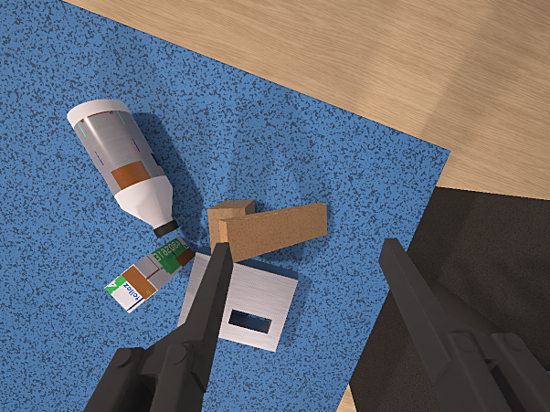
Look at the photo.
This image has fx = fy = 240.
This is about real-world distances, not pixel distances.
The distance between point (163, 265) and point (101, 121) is 18.5 centimetres.
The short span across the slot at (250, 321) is 2.4 centimetres.
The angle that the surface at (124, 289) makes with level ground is 0 deg.
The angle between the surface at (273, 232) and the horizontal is 39 deg.
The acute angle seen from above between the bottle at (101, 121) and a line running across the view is 63 deg.
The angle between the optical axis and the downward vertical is 10 deg.
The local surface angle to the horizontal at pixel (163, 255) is 90 deg.
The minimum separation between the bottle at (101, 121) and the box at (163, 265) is 1.2 centimetres.
